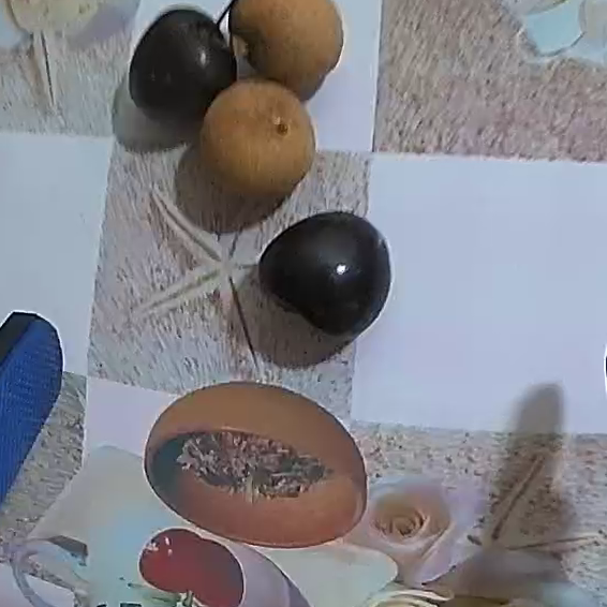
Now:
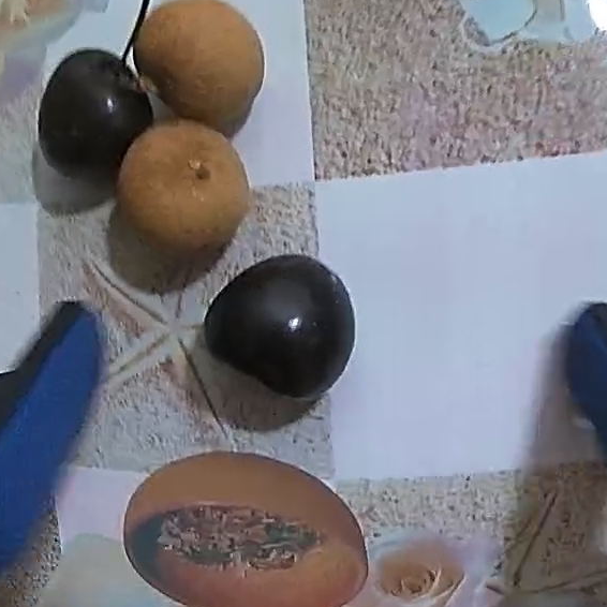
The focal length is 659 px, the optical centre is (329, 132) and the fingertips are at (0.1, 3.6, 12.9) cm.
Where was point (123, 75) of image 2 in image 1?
[216, 35]
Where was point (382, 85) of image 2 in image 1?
[442, 77]
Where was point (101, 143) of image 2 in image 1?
[190, 91]
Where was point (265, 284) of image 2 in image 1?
[318, 233]
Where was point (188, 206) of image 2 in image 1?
[264, 155]
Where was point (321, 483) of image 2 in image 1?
[336, 421]
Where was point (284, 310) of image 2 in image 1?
[332, 256]
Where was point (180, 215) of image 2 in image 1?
[256, 161]
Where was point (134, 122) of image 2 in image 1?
[222, 77]
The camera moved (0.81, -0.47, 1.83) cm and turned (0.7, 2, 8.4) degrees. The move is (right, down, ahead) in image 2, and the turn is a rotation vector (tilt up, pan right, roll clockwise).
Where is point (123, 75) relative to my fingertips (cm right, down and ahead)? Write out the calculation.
Same point in image 1: (216, 35)
Lens distortion: too large to triangulate
Depth by eye ≈ 12.9 cm
Right of the camera ≈ -4.2 cm
Down from the camera ≈ -1.2 cm
From the fingertips = (right, down, depth) − fingertips = (-4.2, -1.2, 12.9) − (0.1, 3.6, 12.9) = (-4.3, -4.8, 0.0) cm
Between the fingers? no
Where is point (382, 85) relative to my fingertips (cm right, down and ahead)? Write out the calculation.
Same point in image 1: (442, 77)
Lens distortion: small
Without the rotation = (442, 77) rotated by (-0.7, -2, -8.4) degrees = (410, 71)
Shift in x = 410 − 382 = 28 px
Pixels from centre = 410 − 329 = 81 px
Depth = (focal length × move right − pixels from centre × move ahead) / shift = (659 × 0.81 − 81 × 1.83) / 28 = (533.79 − 148.23) / 28 = 385.56 / 28 = 13.8 cm
Right of the camera = (x − centre x) × depth / focal length = (382 − 329) × 13.8 / 659 = 1.1 cm
Down from the camera = (y − centre y) × depth / focal length = (85 − 132) × 13.8 / 659 = -1.0 cm
From the fingertips = (right, down, depth) − fingertips = (1.1, -1.0, 13.8) − (0.1, 3.6, 12.9) = (1.0, -4.6, 0.9) cm
Between the fingers? no
